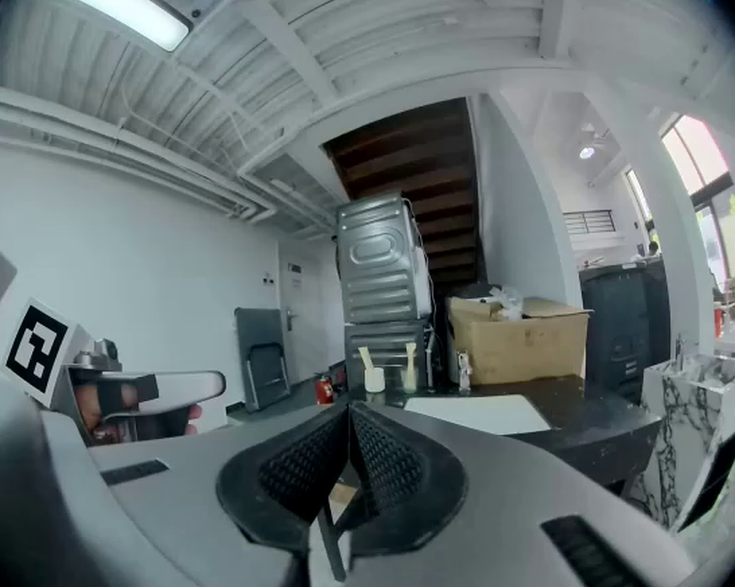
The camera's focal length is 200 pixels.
Looking through the camera, the cup seen at (373, 381) is about 84 centimeters away.
The spot at (267, 208) is at a depth of 215 centimeters.
The distance from the spot at (286, 252) to the cup seen at (373, 381) is 257 centimeters.
Of the two, the spot at (286, 252) and the spot at (298, 202), the one nearest the camera is the spot at (298, 202).
In terms of distance to the camera, between the spot at (282, 206) and the spot at (290, 282) the larger belongs to the spot at (290, 282).
The direct distance between the spot at (310, 187) and the spot at (282, 206) works out to 43 centimeters.
The distance from the camera to the spot at (276, 271) is 264 centimeters.
